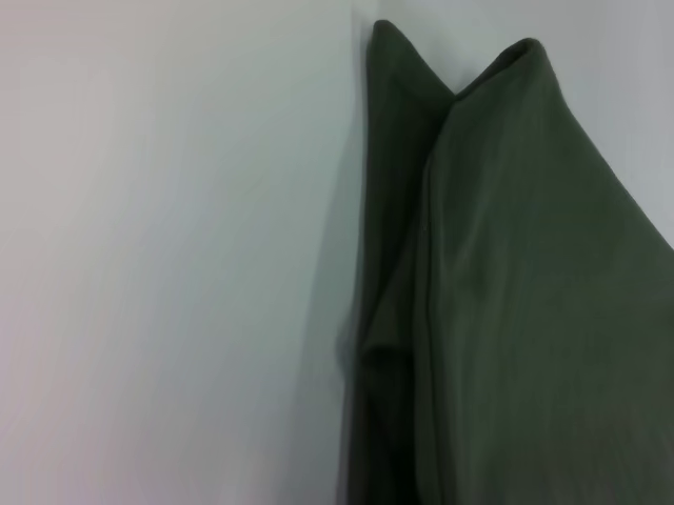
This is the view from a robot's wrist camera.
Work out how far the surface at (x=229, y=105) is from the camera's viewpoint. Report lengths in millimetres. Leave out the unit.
198

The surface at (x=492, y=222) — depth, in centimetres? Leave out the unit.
24.4

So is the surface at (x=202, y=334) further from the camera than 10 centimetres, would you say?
yep

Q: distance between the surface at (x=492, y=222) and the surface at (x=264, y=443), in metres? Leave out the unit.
0.124

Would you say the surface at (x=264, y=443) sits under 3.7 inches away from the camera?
nope

